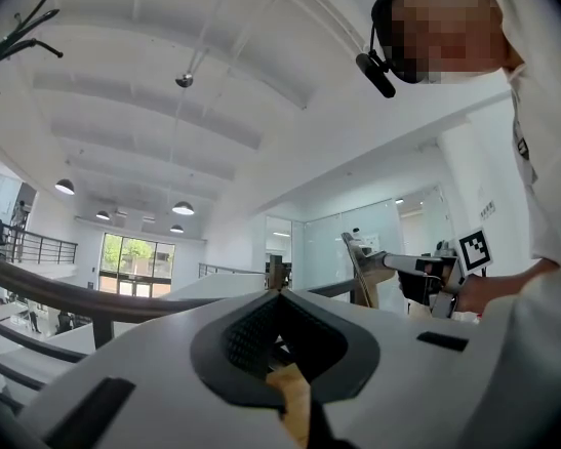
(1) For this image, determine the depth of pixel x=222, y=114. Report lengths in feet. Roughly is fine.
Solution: 8 ft
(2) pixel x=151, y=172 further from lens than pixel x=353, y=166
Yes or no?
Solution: yes
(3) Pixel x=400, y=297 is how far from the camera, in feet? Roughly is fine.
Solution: 9 ft
